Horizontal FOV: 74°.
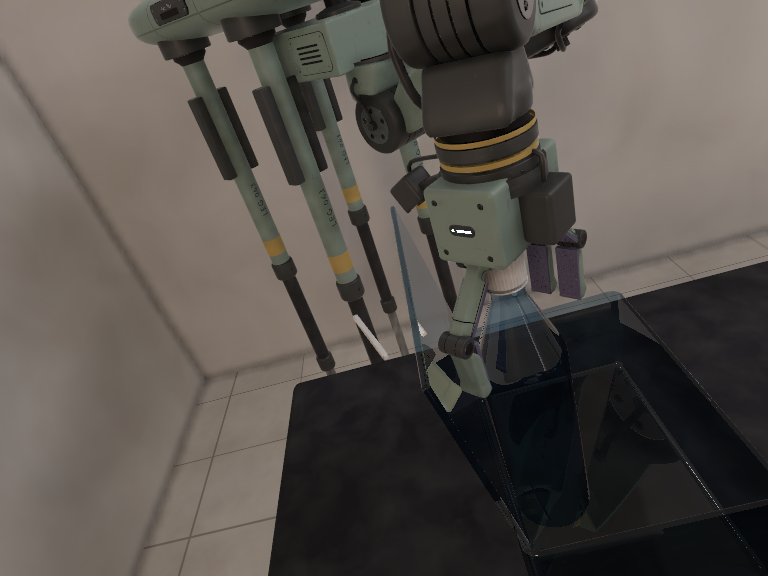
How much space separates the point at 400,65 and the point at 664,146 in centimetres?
176.1

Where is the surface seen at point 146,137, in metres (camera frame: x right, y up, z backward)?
(-0.764, 0.484, -1.625)

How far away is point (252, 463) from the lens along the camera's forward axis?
167.8 centimetres

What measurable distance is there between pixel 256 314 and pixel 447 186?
70.13 inches

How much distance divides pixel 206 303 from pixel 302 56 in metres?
1.340

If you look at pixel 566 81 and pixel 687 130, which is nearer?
pixel 566 81

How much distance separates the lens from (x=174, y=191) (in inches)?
67.79

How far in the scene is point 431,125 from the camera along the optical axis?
0.962 feet

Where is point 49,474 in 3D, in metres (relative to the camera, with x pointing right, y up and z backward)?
(-0.833, -0.465, -1.258)

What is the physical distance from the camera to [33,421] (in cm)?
125.4

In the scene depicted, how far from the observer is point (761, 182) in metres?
1.832

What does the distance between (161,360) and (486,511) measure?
1.660m

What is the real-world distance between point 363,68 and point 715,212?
65.76 inches

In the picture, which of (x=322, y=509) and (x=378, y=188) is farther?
(x=378, y=188)

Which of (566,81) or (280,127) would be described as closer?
(280,127)

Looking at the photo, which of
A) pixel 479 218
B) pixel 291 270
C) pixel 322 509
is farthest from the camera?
pixel 291 270

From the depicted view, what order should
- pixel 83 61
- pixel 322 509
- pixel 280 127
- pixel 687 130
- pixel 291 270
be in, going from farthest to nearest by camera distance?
pixel 687 130 > pixel 83 61 > pixel 291 270 > pixel 280 127 > pixel 322 509

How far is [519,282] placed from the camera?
0.344m

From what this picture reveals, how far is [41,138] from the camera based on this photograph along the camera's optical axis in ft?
5.121

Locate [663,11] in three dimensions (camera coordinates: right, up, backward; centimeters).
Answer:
(84.3, 83.4, -152.3)

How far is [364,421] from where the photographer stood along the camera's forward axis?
25.48 inches

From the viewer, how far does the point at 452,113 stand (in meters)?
0.285

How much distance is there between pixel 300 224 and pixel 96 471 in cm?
98.1
